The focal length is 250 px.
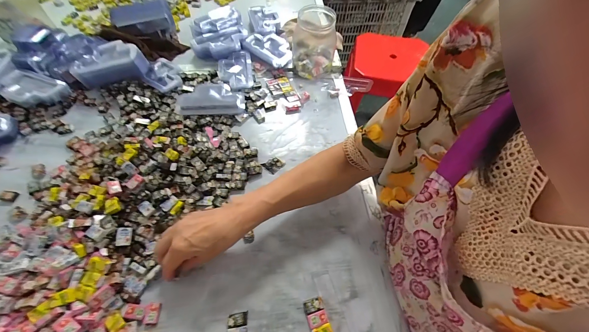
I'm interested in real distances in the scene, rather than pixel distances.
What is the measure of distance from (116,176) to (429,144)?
48.8 cm

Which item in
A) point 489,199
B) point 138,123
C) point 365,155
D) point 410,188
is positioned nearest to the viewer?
point 489,199

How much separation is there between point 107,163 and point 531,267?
22.93 inches

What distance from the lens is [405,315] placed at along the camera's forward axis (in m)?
0.345

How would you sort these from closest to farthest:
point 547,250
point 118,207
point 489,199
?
point 547,250, point 489,199, point 118,207

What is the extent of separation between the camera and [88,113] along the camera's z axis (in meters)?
0.539

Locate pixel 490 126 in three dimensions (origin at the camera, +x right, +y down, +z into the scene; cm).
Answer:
(15.8, -3.2, 20.3)

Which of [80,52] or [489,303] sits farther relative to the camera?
[80,52]

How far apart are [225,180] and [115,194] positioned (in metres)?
0.176

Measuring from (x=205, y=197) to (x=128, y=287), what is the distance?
166 mm

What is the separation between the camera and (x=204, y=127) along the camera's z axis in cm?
51.5

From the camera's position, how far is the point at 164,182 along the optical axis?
43.9 centimetres

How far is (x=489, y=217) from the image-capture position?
8.40 inches

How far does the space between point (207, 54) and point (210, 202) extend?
0.393 metres

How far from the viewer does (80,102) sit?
1.804ft

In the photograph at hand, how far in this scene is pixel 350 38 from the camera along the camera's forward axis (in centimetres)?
152.7

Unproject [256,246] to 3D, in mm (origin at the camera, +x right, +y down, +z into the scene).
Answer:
(-62, 130, 406)

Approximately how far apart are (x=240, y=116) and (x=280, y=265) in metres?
0.310

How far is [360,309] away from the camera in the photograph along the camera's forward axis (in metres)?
0.360

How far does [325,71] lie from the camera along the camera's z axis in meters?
0.620

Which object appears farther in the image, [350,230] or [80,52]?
[80,52]

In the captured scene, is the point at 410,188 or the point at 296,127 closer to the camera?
the point at 410,188

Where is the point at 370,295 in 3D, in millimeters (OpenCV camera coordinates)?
(112, 190, 370)
